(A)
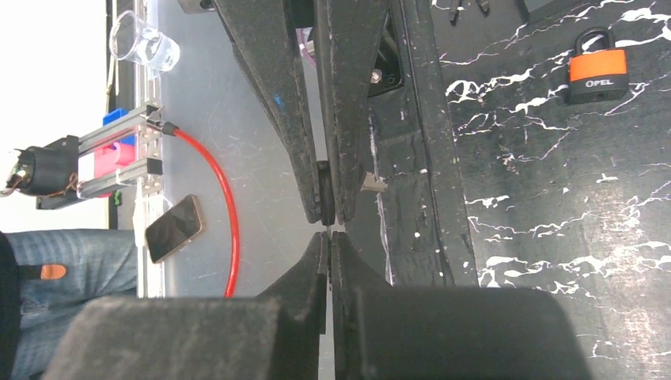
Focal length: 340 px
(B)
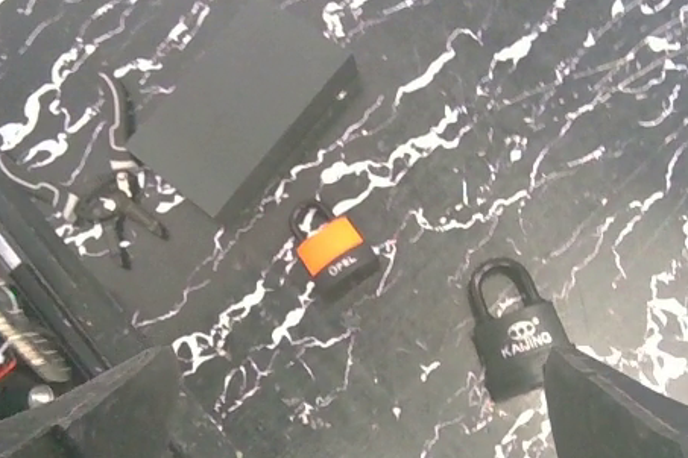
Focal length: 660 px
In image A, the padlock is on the right.
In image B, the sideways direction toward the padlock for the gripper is right.
